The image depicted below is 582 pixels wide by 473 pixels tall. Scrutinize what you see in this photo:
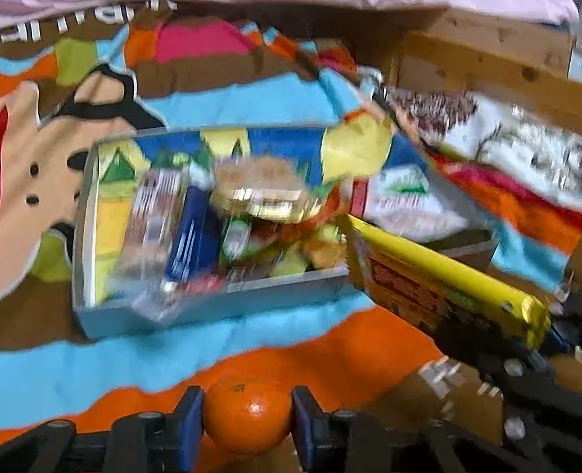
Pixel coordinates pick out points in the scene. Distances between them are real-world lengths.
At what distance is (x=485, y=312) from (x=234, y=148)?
37.3 cm

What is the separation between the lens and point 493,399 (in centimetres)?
22.7

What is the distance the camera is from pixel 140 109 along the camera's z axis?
48.2 centimetres

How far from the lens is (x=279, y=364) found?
10.27 inches

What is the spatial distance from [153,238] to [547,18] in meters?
0.897

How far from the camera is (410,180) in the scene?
0.449 meters

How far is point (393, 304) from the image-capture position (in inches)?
8.39

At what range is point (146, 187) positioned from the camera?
0.364m

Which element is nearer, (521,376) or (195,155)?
(521,376)

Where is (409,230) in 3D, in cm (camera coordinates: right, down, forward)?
(10.6, -0.7, 36.3)

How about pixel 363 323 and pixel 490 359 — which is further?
pixel 363 323

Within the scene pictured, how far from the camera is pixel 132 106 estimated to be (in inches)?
18.86

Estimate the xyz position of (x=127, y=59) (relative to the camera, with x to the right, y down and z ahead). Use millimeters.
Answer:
(-214, -250, 505)

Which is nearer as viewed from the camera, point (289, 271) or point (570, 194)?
point (289, 271)

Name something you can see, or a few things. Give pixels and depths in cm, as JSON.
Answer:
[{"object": "bright patchwork bedspread", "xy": [19, 356], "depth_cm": 22.0}]

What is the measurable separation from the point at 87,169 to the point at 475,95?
543mm

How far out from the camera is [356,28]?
0.858m

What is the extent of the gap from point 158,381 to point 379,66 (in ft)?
2.647
